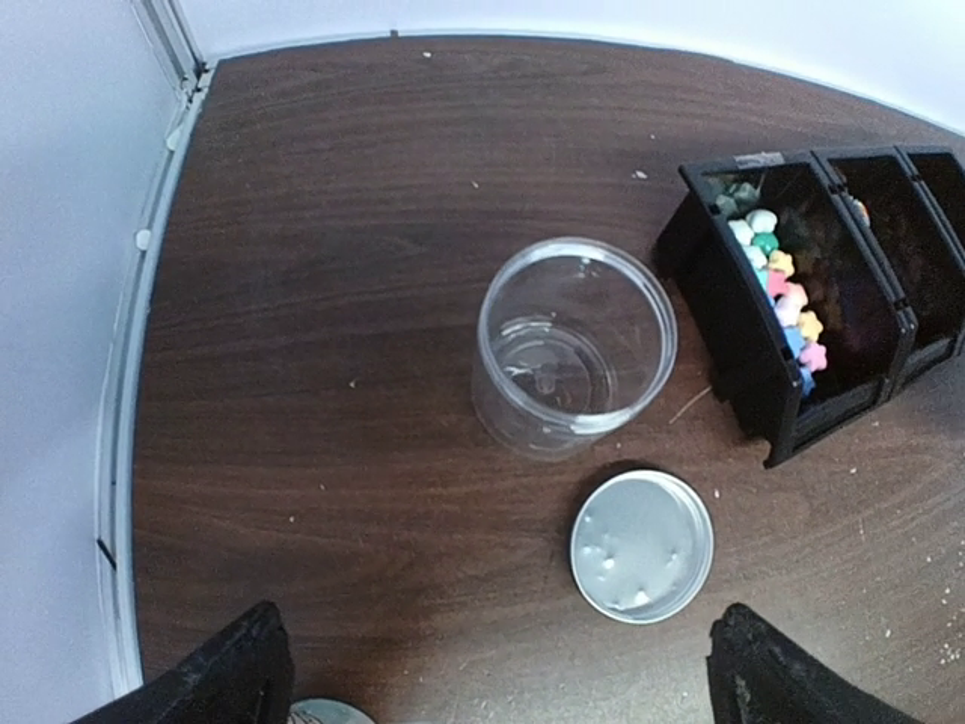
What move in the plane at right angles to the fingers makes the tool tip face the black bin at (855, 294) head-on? I'd say 242 mm right and 21 mm up.
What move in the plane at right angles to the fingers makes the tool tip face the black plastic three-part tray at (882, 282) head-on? I'd say 246 mm right and 36 mm up.
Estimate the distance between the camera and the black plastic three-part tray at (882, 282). That's 257 mm.
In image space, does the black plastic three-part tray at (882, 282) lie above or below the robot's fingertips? In the 2D image, the black plastic three-part tray at (882, 282) is above the robot's fingertips.
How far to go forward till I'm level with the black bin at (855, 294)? Approximately 220 mm.
